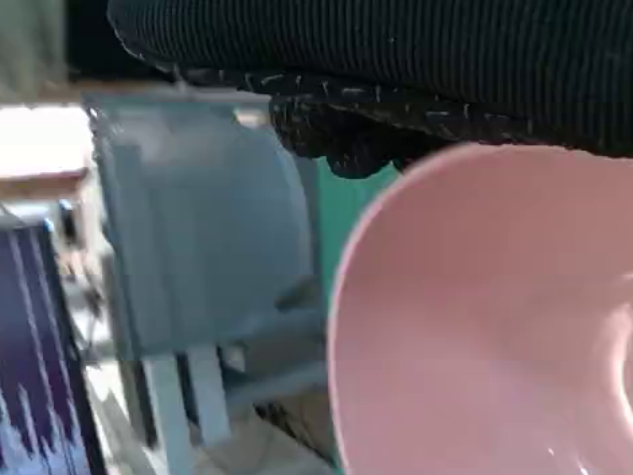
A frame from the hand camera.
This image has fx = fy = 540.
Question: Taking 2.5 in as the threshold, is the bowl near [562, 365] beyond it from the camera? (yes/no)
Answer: Yes.

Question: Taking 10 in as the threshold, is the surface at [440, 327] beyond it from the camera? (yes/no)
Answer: No.

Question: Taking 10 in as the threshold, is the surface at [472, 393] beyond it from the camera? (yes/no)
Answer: No.

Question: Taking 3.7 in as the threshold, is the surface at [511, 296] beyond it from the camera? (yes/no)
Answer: Yes.

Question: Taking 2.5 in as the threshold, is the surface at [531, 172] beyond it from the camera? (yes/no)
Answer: Yes.

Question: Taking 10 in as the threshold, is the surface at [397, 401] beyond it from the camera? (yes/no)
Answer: No.

